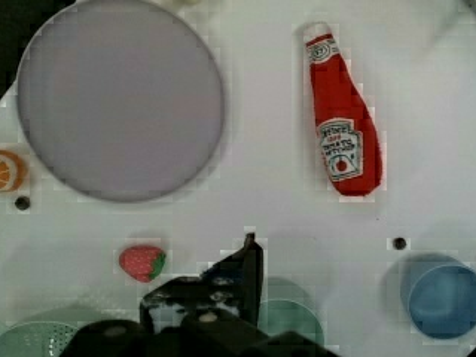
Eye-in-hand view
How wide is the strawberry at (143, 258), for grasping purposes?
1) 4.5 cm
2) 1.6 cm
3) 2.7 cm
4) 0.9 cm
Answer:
1
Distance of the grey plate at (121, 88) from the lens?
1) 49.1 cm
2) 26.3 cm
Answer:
1
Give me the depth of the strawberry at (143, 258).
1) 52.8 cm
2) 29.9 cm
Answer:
1
